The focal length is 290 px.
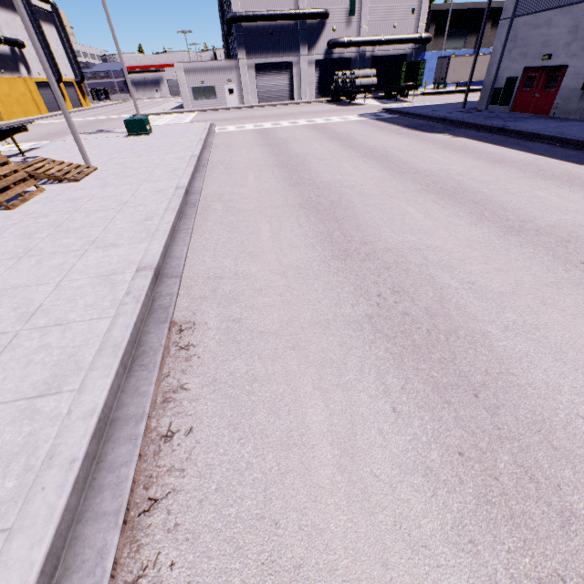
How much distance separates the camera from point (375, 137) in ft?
52.9

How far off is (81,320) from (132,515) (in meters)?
2.80

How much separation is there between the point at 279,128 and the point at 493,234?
62.9 ft

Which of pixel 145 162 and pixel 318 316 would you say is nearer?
pixel 318 316

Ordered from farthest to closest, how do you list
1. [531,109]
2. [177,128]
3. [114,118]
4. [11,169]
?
[114,118] > [177,128] > [531,109] > [11,169]

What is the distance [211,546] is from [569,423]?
348 cm

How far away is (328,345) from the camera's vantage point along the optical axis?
3.88 metres

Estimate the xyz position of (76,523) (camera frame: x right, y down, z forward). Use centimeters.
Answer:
(-175, 188, 237)

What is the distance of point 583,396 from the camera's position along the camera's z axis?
122 inches

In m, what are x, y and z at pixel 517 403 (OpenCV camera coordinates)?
(2.37, 1.18, 3.07)

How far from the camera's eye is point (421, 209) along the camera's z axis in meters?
7.47

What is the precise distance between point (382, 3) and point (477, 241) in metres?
47.3

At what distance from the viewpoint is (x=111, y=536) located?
2.29 m

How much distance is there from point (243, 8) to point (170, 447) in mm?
47653

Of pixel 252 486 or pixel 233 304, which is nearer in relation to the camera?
pixel 252 486

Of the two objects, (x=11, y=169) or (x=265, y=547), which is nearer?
(x=265, y=547)

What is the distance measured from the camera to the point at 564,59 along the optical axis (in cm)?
1591

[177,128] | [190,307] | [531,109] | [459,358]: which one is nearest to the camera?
[459,358]

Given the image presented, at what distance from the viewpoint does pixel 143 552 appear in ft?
7.39

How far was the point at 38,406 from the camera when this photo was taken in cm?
305

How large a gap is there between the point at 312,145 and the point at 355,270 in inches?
482

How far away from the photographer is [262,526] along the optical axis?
2344 mm

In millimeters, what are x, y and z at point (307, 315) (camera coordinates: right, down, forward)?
(240, 350, 4395)
